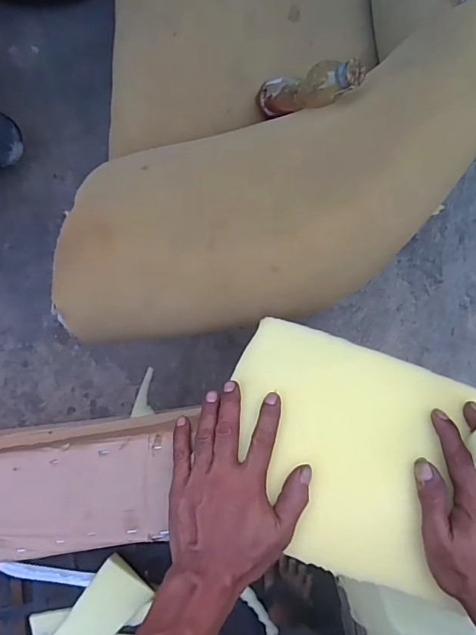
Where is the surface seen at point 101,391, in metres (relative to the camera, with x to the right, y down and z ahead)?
(-0.361, 0.197, 1.170)

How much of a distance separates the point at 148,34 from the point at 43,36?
0.782 m

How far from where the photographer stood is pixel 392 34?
765 millimetres

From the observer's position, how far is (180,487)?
405 mm

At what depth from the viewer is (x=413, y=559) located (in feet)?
1.292

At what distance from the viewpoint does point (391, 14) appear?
0.754m

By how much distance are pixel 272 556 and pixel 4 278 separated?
1163mm

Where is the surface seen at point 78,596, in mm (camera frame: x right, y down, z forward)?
(-342, 596, 944)

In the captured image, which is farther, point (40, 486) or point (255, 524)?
point (40, 486)

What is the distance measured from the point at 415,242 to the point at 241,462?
3.274ft

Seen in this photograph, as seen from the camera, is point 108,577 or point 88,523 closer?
point 88,523

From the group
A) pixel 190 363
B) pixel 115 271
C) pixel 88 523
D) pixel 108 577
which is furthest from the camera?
pixel 190 363

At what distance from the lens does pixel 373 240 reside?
0.569 metres

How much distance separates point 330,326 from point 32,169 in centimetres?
96.6

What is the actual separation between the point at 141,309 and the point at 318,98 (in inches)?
15.70

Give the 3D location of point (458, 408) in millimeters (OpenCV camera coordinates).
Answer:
(213, 88, 428)

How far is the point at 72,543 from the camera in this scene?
1.455ft

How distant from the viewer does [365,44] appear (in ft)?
2.624

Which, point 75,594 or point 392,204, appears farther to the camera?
point 75,594

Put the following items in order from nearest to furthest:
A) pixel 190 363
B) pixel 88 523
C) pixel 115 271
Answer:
pixel 88 523 < pixel 115 271 < pixel 190 363

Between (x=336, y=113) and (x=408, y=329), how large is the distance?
71.4 cm

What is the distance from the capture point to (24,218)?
4.209ft

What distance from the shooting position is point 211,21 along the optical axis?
0.784 metres
